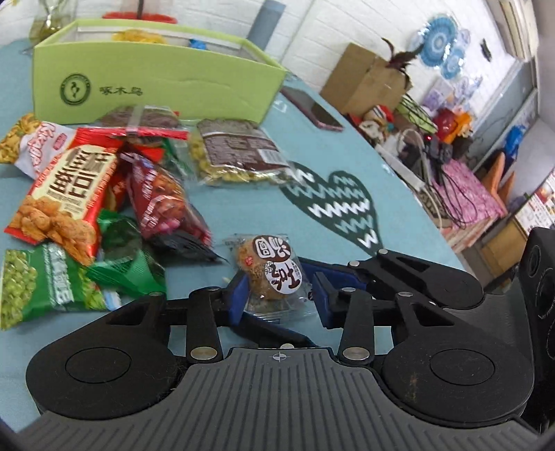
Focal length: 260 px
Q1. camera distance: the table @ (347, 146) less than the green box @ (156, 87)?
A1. no

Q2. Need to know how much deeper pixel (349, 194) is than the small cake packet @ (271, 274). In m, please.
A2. about 0.178 m

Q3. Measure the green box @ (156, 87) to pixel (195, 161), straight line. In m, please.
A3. about 0.094 m

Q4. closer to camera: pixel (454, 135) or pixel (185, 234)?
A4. pixel (185, 234)

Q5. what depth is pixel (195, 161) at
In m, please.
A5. about 0.220 m

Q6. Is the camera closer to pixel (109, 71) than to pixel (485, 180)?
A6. yes

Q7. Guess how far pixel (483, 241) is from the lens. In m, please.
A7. about 2.066 m

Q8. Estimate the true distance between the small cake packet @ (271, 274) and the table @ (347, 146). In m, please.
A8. about 0.348 m

